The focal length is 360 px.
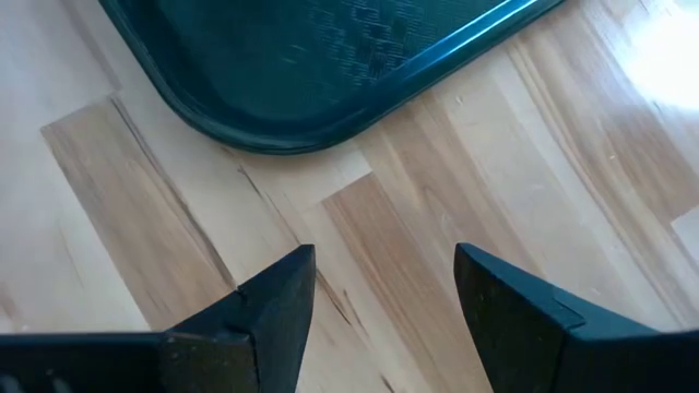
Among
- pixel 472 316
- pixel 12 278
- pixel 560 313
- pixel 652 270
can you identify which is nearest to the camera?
pixel 560 313

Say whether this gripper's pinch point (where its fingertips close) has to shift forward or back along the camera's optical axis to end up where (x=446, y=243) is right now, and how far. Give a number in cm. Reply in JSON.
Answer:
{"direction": "forward", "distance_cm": 7.5}

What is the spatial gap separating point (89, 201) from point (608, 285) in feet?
0.885

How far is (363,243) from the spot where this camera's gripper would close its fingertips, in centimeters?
7.1

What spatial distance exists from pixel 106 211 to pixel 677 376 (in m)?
0.203

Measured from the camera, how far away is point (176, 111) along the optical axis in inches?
6.56

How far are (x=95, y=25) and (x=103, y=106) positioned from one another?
0.044 m

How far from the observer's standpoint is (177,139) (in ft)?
0.579

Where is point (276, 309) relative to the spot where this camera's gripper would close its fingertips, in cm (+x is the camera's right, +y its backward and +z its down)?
(-2.6, 4.2, 0.3)

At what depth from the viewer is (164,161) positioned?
0.174 metres

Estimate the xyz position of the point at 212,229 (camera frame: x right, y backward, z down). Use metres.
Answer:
(-0.070, -0.173, 0.016)

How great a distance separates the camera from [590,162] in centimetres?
19.9

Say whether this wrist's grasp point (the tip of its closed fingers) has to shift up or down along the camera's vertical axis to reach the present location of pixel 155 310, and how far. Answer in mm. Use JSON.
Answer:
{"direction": "down", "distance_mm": 35}

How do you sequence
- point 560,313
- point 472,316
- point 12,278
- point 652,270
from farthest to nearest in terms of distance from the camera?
point 652,270
point 12,278
point 472,316
point 560,313

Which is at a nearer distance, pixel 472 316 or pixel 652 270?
pixel 472 316

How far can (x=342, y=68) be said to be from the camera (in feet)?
0.620

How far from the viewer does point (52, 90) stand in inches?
6.81

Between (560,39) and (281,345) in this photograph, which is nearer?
(281,345)

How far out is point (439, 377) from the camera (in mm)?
175

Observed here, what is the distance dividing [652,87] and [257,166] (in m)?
0.235

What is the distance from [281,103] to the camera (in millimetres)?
183

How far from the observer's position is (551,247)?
190 mm

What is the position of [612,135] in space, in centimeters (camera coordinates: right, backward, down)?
(14.8, -20.3, -3.6)

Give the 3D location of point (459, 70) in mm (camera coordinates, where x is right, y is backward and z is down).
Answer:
(58, -198, -71)

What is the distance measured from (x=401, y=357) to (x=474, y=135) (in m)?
0.122

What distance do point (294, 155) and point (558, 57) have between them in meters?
0.165

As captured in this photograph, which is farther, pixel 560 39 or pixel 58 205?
pixel 560 39
